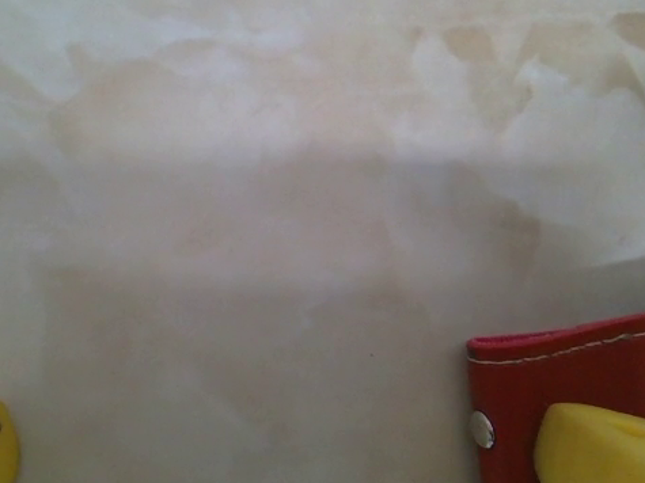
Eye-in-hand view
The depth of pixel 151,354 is 94mm.
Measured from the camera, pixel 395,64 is 103mm away.
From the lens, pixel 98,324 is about 92mm away.
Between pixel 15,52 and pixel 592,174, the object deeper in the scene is pixel 592,174.
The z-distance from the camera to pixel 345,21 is 101mm.
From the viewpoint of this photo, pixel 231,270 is 97mm away.
